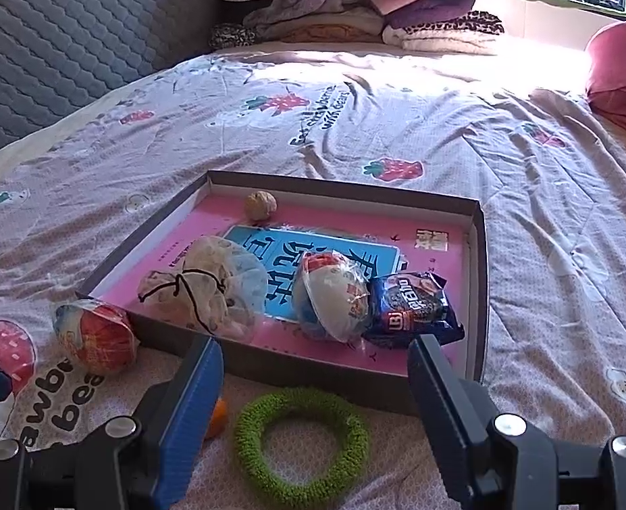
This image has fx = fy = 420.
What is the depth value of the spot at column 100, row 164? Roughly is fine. 22 in
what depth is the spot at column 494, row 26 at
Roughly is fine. 43 in
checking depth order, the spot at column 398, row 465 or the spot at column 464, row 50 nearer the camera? The spot at column 398, row 465
